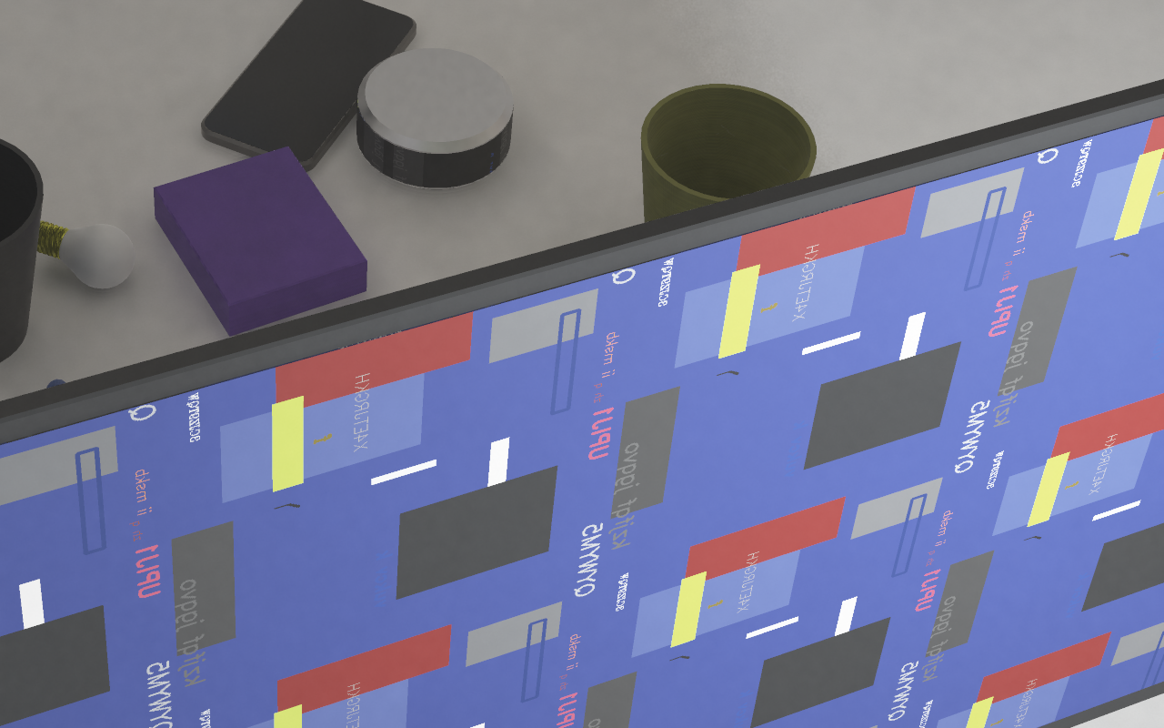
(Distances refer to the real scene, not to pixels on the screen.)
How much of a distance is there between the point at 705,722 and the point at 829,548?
0.09 metres

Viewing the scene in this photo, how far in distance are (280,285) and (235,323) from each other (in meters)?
0.03

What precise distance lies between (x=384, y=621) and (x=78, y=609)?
0.373 ft

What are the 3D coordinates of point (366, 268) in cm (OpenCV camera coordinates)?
(-11.1, -4.9, 142.8)

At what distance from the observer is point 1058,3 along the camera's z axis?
165.0 centimetres

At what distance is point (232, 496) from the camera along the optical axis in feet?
2.68

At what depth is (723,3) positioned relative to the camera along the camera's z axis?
1.63 metres

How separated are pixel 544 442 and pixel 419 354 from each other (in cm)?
7.3

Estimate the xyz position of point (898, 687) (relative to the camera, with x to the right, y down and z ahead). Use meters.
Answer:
(0.124, 0.127, 1.081)

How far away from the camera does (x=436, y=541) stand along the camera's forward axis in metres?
0.88

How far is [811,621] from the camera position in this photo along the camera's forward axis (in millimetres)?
1016

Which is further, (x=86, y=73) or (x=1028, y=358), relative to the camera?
(x=86, y=73)

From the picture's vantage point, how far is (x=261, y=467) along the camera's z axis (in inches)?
32.03

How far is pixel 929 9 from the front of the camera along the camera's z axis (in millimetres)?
1637

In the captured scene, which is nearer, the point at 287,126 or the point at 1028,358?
the point at 1028,358

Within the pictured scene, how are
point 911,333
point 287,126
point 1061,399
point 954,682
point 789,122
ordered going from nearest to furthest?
point 911,333 < point 1061,399 < point 954,682 < point 789,122 < point 287,126

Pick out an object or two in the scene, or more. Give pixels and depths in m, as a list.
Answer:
- bulb (90, 252): 1.404 m
- phone (306, 79): 1.539 m

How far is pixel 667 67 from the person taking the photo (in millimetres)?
1582
